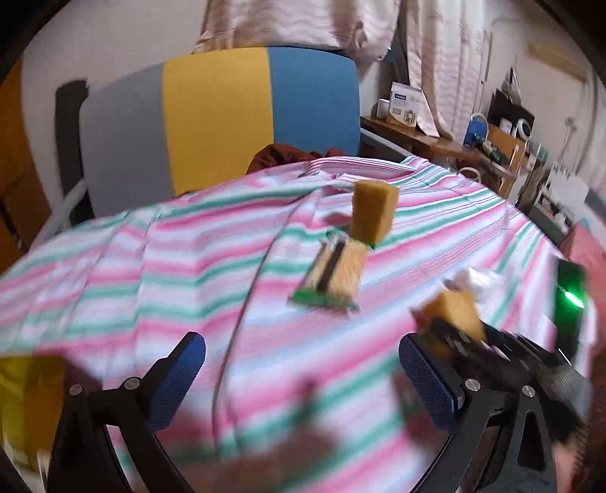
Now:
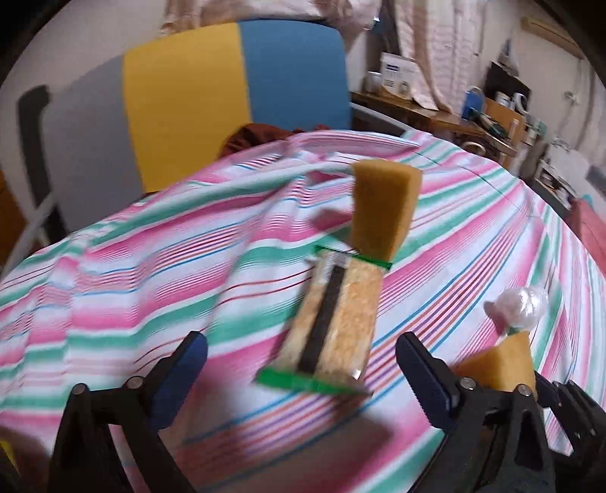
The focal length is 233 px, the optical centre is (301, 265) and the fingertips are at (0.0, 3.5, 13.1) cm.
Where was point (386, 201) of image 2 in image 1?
[373, 207]
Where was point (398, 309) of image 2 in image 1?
[377, 273]
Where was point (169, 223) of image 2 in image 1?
[224, 210]
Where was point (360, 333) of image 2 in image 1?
[352, 275]
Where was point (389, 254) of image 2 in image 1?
[374, 240]
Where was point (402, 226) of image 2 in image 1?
[384, 225]
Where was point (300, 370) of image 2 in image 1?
[318, 290]
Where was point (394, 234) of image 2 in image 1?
[377, 229]
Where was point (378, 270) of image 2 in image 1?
[365, 247]
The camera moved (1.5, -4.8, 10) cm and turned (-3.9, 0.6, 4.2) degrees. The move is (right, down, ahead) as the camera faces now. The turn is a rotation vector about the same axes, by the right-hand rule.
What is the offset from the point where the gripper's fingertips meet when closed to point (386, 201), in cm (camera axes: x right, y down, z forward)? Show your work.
Match in image 1: (373, 207)
Lens distortion: small
Corrected for the turn = (373, 207) rotated by (3.9, -0.6, -4.2) degrees = (367, 185)
Disparity in x = 367 − 386 = -19 px
Pixels from centre = 367 − 301 = 66 px
Depth = (focal length × move right − pixels from centre × move ahead) ÷ disparity = (233 × 1.5 − 66 × 10) ÷ (-19) = (349.5 − 660) ÷ (-19) = -310.5 ÷ (-19) = 16.3 cm
Right of the camera ≈ 6.5 cm
Down from the camera ≈ -4.8 cm
From the fingertips = (right, down, depth) − fingertips = (6.5, -4.8, 16.3) − (0.0, 3.5, 13.1) = (6.5, -8.3, 3.2) cm
Between the fingers? no
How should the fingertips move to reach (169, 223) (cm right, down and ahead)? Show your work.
Match in image 1: (224, 210)
Lens distortion: too large to triangulate
Depth by eye ≈ 20.6 cm
Right of the camera ≈ -13.3 cm
Down from the camera ≈ -4.2 cm
From the fingertips = (right, down, depth) − fingertips = (-13.3, -4.2, 20.6) − (0.0, 3.5, 13.1) = (-13.3, -7.7, 7.5) cm
Between the fingers? no
